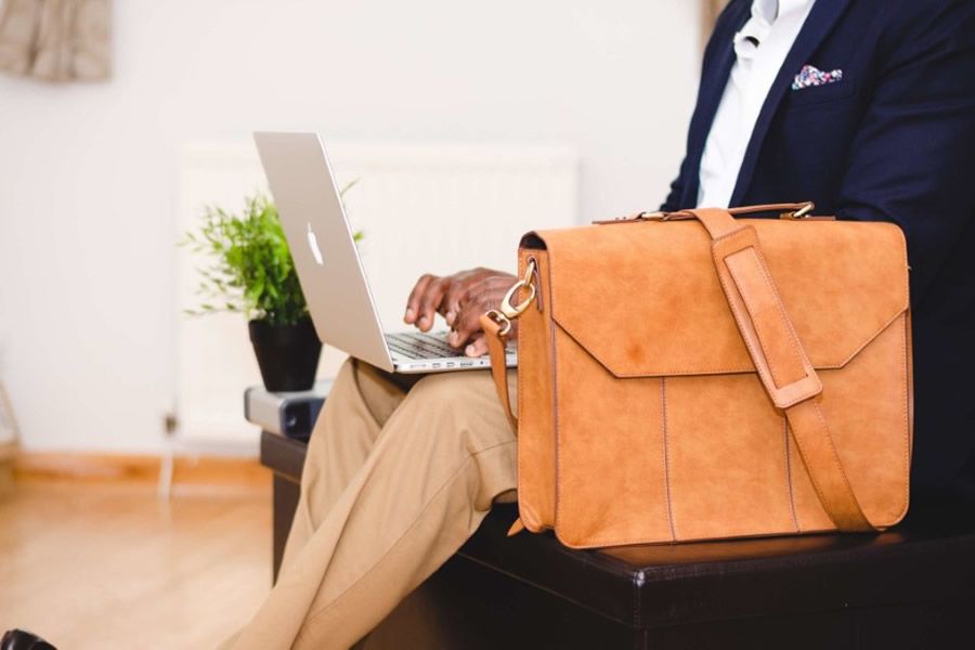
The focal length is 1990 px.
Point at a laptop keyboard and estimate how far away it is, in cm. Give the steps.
Location: (421, 346)
Opposite edges: (386, 340), (463, 352)
Apparent span = sqrt((463 - 386)^2 + (352 - 340)^2) = 78 px
Physical span ≈ 8.9 cm
Depth = focal length * physical span / apparent span = 1990 * 8.9 / 78 = 227.1 cm
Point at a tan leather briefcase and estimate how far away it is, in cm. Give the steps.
Location: (710, 376)
Opposite edges: (498, 389), (908, 366)
Apparent span = sqrt((908 - 498)^2 + (389 - 366)^2) = 411 px
Physical span ≈ 39.2 cm
Depth = focal length * physical span / apparent span = 1990 * 39.2 / 411 = 189.8 cm
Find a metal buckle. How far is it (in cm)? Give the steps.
Location: (515, 291)
Opposite edges: (508, 325), (534, 260)
Apparent span = sqrt((534 - 508)^2 + (325 - 260)^2) = 70 px
Physical span ≈ 6.6 cm
Depth = focal length * physical span / apparent span = 1990 * 6.6 / 70 = 187.6 cm
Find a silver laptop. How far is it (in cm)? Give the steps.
Location: (340, 264)
Opposite edges: (258, 134), (410, 371)
Apparent span = sqrt((410 - 258)^2 + (371 - 134)^2) = 282 px
Physical span ≈ 31.4 cm
Depth = focal length * physical span / apparent span = 1990 * 31.4 / 282 = 221.6 cm
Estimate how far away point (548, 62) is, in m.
3.759
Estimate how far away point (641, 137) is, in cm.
376.2
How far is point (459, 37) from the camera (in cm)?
378.2
